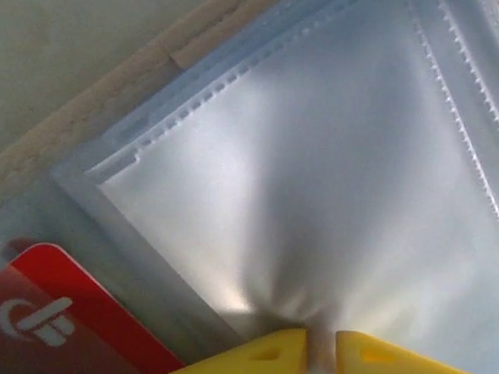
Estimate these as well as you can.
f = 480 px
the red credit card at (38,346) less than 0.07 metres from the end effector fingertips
yep
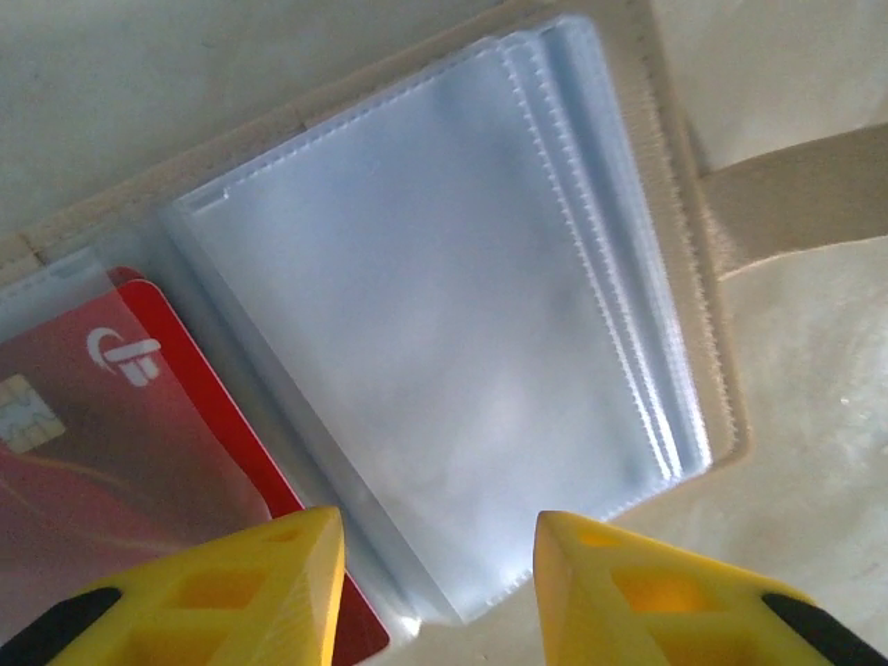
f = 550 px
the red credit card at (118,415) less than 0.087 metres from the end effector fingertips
yep
